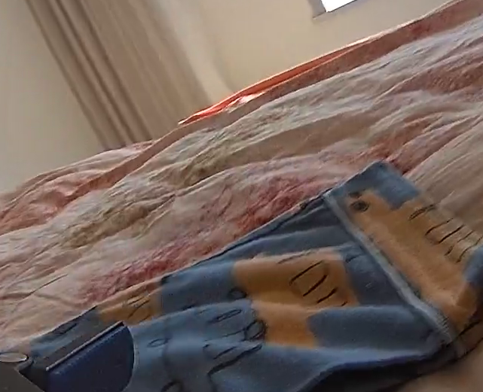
Along the viewing direction, how far away is the point at [191, 84]? Report lengths in m. Answer: 2.83
Give the depth of the pants seen at [309, 310] relative to the camera. Report lengths in m. Answer: 0.20
What's the z-distance of the point at [284, 187] from the camera? Report lengths in m. Answer: 0.37
Is the point at [113, 154] further away from the camera than the point at [5, 154]? Return a boolean. Answer: False
